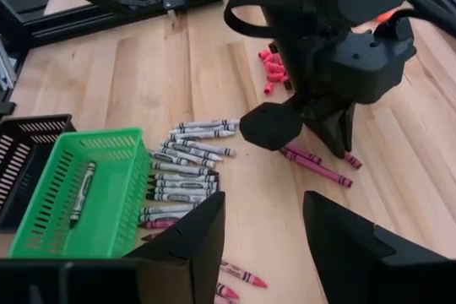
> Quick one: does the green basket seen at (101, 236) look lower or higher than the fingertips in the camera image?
lower
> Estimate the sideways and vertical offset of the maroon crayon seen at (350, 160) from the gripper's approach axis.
right by 11.5 centimeters and down by 6.1 centimeters
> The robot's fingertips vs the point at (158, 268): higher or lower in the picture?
higher
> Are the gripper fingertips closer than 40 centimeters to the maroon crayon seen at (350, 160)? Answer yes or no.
yes
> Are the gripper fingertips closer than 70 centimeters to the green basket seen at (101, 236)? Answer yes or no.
yes
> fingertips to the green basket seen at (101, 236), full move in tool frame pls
left by 17.3 centimeters, down by 14.7 centimeters and forward by 16.8 centimeters
